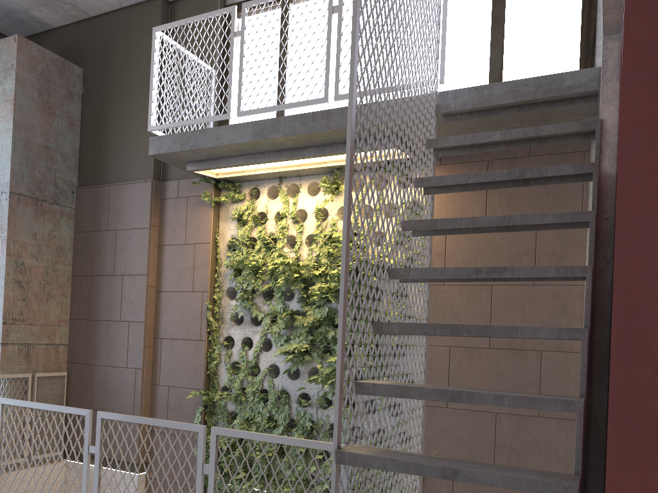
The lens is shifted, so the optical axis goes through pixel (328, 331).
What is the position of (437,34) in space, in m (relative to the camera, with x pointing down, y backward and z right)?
(-1.95, -3.69, 0.71)

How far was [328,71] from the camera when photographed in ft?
13.9

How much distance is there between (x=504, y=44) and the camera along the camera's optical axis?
4.65 meters

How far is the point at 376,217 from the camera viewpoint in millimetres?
2857

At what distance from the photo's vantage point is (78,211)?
6.49 meters

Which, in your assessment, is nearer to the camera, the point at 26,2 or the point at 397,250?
the point at 397,250

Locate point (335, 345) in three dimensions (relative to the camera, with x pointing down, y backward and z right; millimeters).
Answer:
(134, -5236, 63)

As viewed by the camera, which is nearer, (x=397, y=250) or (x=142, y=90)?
(x=397, y=250)

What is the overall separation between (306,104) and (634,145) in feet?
11.1

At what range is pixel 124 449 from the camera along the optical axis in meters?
6.06

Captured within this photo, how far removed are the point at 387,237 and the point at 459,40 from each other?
1784mm

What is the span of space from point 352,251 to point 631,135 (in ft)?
4.65

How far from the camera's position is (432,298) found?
4.67m

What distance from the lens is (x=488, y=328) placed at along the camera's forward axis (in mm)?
2575

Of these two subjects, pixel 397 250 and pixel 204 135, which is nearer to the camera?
pixel 397 250

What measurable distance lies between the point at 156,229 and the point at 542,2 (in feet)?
13.7

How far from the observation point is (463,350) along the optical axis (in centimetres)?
455

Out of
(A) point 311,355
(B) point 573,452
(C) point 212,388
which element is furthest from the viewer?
(C) point 212,388

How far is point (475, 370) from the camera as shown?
14.8ft

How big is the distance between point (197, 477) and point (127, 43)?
5280 mm

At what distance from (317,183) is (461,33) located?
179cm

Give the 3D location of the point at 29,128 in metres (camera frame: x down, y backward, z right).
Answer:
(-2.16, -5.97, -3.18)

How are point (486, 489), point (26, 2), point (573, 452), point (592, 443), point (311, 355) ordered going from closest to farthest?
point (592, 443), point (573, 452), point (486, 489), point (311, 355), point (26, 2)
